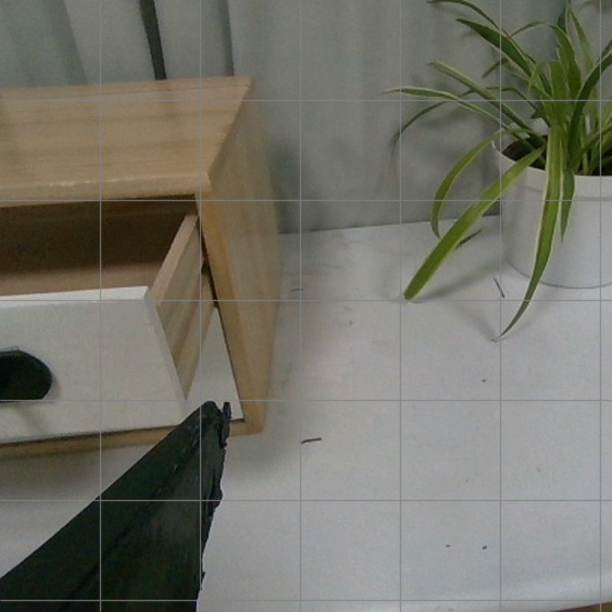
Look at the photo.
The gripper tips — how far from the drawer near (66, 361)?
0.241m
